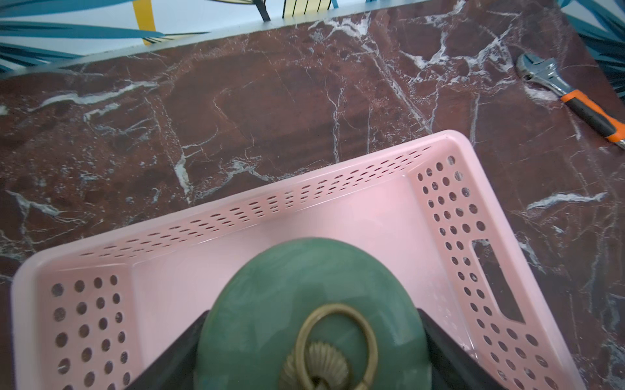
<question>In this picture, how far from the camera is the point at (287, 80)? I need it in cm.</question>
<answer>28.3</answer>
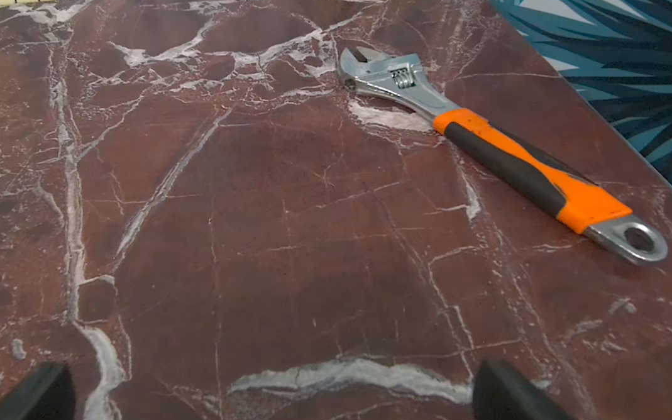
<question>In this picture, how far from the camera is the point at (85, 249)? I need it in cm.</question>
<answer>20.6</answer>
